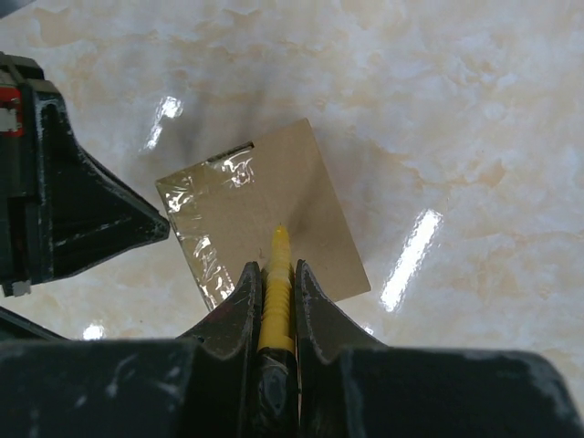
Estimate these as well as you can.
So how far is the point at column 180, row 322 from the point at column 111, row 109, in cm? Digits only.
18.1
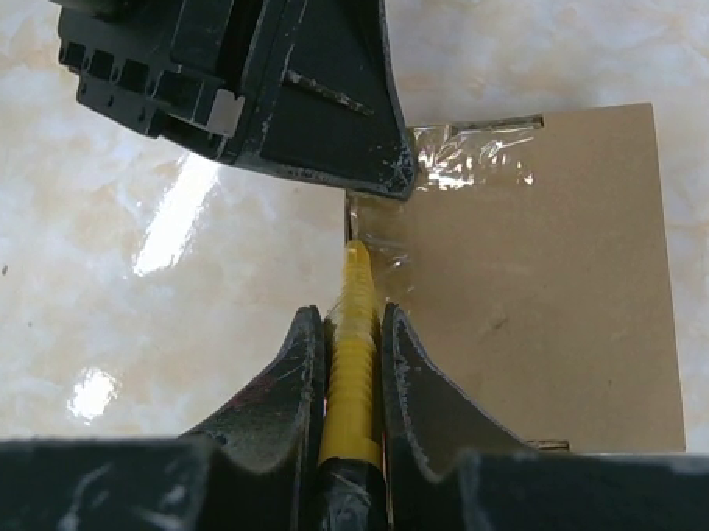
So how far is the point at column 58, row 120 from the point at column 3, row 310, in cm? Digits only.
9.4
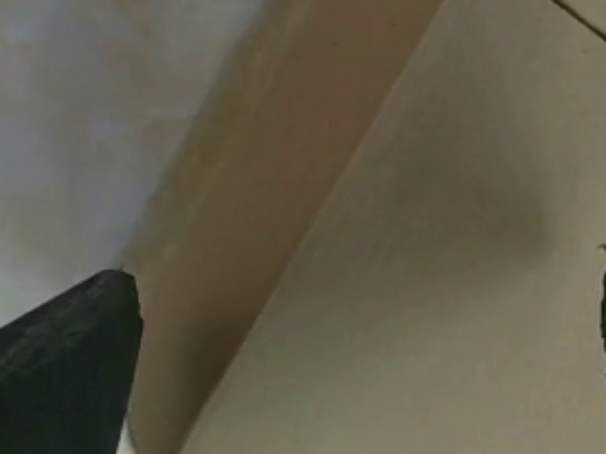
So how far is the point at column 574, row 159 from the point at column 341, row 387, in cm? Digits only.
5.8
